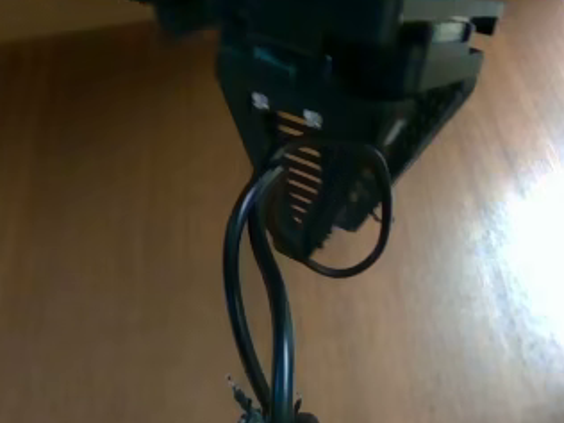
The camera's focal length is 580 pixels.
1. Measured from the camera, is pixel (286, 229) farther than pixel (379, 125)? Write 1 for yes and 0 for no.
1
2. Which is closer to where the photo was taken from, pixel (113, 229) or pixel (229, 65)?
pixel (229, 65)
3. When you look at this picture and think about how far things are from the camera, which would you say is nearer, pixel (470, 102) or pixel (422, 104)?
pixel (422, 104)
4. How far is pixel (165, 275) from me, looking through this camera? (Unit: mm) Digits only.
556
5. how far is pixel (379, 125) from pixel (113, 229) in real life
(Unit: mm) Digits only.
468
